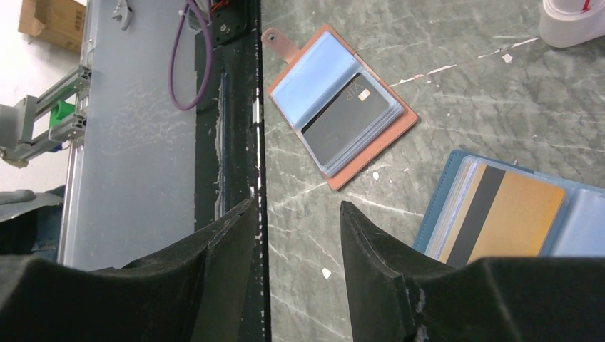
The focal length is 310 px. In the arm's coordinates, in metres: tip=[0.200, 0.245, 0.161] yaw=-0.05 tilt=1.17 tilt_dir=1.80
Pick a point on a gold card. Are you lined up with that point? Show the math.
Gold card: at (514, 210)
Where the gripper would land if lowered straight down: (396, 222)
Offset right in the picture ≈ 0.089 m
Offset up in the picture ≈ 0.004 m
Picture right, in the arm's axes = (cos(yaw), sin(yaw)) = (cos(-0.05), sin(-0.05)) = (0.999, -0.050)
Picture up, in the arm's axes = (-sin(yaw), cos(yaw)) = (0.050, 0.999)
Move = offset right × picture right + offset up × picture up = 0.089 × (0.999, -0.050) + 0.004 × (0.050, 0.999) = (0.089, 0.000) m
New position = tip + move = (0.200, 0.245) + (0.089, 0.000) = (0.289, 0.245) m
Length of the move = √(0.089² + 0.000²) = 0.089 m
Lined up (within 0.02 m)? 0.089 ≥ 0.02, so no
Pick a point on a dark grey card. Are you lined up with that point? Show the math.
Dark grey card: at (347, 120)
Where the gripper would land if lowered straight down: (396, 222)
Offset right in the picture ≈ -0.037 m
Offset up in the picture ≈ 0.097 m
Picture right, in the arm's axes = (cos(yaw), sin(yaw)) = (cos(-0.05), sin(-0.05)) = (0.999, -0.050)
Picture up, in the arm's axes = (-sin(yaw), cos(yaw)) = (0.050, 0.999)
Move = offset right × picture right + offset up × picture up = -0.037 × (0.999, -0.050) + 0.097 × (0.050, 0.999) = (-0.032, 0.099) m
New position = tip + move = (0.200, 0.245) + (-0.032, 0.099) = (0.168, 0.344) m
Length of the move = √((-0.032)² + 0.099²) = 0.104 m
Lined up (within 0.02 m)? 0.104 ≥ 0.02, so no
